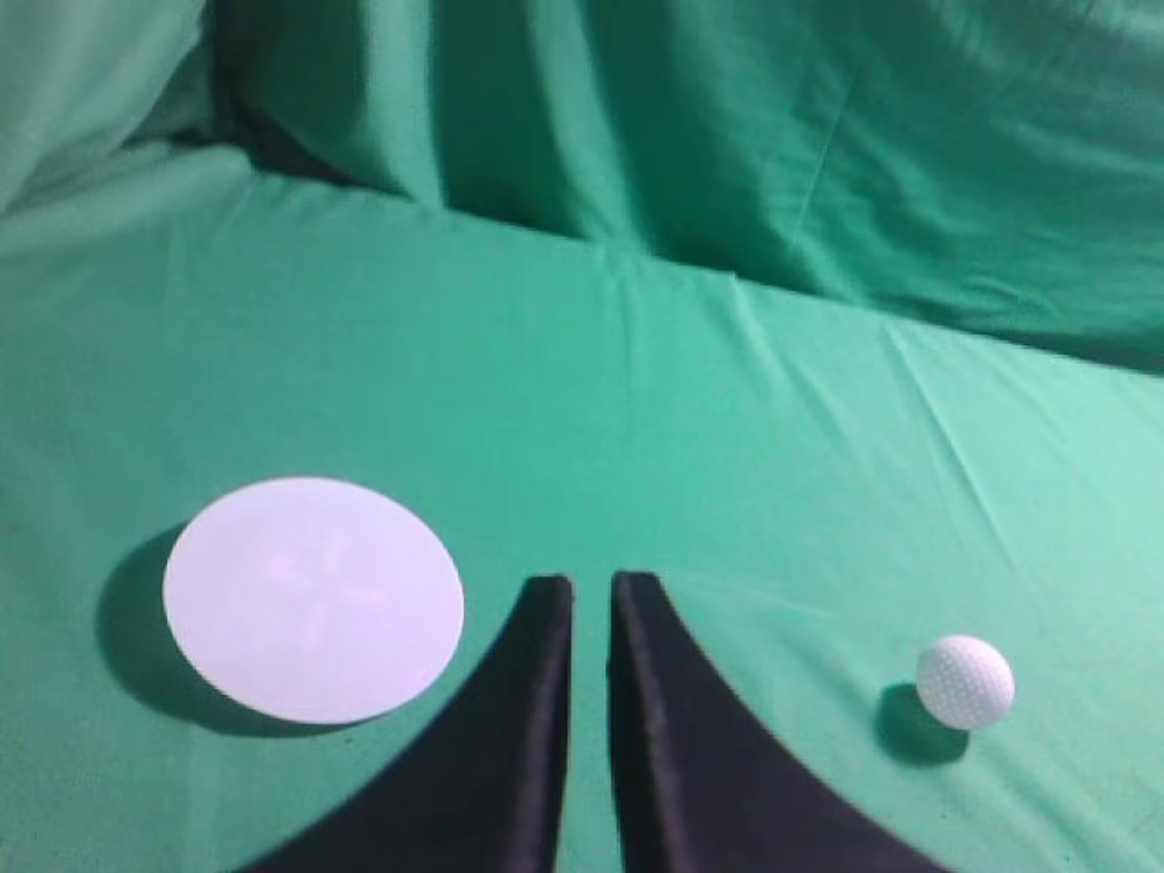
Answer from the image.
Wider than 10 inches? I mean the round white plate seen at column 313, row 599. No.
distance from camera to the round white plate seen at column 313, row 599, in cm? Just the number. 36.4
